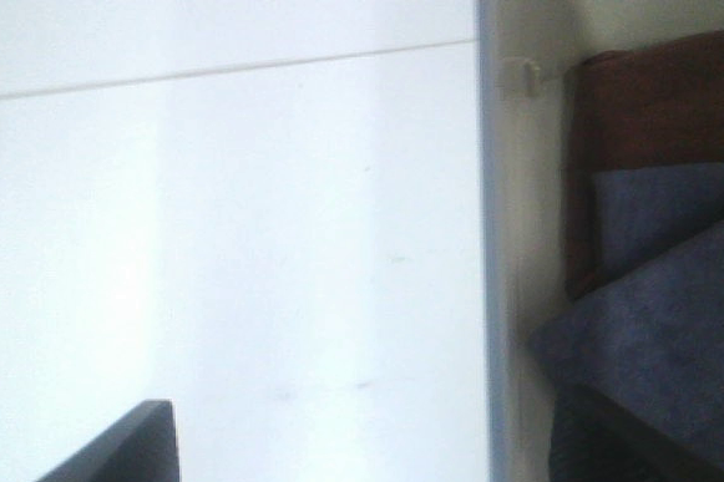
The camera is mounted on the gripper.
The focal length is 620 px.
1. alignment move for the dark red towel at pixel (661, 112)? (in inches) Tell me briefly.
The offset is 7.2 inches to the right and 1.2 inches up.
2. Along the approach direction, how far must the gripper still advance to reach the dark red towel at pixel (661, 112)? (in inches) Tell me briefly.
I'd say 10.7 inches.
